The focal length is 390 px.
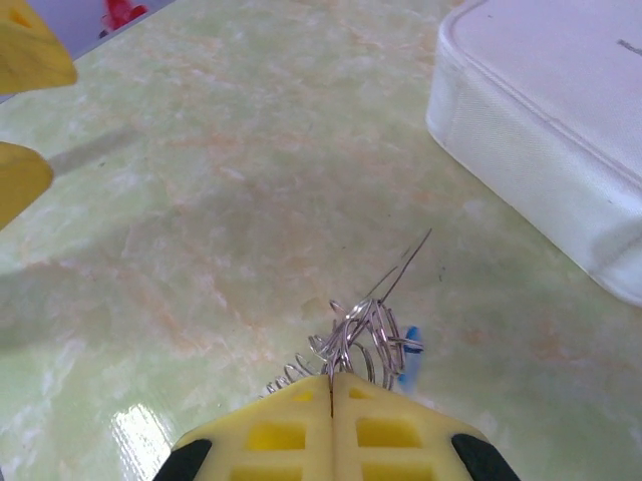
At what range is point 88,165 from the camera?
15.72 inches

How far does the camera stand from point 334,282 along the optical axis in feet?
1.01

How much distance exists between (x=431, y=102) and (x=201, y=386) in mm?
298

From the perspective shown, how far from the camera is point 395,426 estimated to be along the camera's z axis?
0.07 metres

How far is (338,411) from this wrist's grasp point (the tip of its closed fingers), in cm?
2.1

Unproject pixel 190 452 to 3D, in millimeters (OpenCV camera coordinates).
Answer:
(-21, 33, 61)

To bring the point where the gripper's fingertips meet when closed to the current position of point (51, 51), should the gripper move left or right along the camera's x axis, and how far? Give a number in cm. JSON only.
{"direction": "left", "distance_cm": 8.4}

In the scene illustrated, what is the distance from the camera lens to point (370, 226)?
32.7 centimetres

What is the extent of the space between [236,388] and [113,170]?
0.841 feet

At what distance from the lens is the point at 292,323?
29.8 centimetres

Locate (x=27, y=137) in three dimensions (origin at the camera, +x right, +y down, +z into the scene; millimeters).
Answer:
(-329, -115, 429)

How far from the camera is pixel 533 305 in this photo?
0.923 feet

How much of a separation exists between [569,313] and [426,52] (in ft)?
0.96

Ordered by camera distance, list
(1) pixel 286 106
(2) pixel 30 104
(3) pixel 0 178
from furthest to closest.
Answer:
(2) pixel 30 104 > (1) pixel 286 106 > (3) pixel 0 178

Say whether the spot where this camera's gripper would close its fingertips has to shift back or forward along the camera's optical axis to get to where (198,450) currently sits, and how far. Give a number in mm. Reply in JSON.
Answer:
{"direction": "back", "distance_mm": 32}

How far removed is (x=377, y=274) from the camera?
30.7cm

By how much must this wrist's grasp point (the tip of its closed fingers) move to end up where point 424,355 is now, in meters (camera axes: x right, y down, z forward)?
(0.070, 0.044, 0.183)

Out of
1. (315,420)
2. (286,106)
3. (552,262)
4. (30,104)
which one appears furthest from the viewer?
(30,104)

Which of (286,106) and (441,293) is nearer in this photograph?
(441,293)

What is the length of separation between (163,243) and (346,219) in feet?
0.54

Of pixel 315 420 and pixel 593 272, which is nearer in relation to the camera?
pixel 315 420

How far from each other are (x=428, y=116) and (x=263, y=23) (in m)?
0.25

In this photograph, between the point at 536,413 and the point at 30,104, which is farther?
the point at 30,104

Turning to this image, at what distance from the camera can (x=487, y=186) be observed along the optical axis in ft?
1.08

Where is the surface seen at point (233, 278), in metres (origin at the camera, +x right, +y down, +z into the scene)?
(-0.074, 0.030, 0.321)

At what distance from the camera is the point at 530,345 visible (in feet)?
0.89

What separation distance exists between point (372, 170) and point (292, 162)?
0.08 meters
